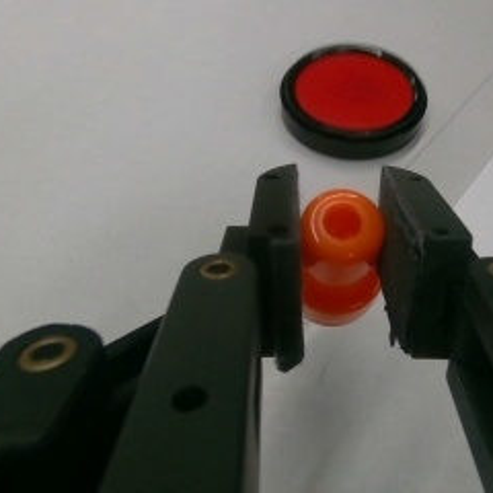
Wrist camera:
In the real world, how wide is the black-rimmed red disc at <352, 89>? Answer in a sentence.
I'd estimate 2.6 inches.
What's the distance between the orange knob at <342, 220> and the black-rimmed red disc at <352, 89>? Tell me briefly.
About 4.9 inches, straight-line.
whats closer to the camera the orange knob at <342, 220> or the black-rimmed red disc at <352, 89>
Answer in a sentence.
The orange knob is closest.
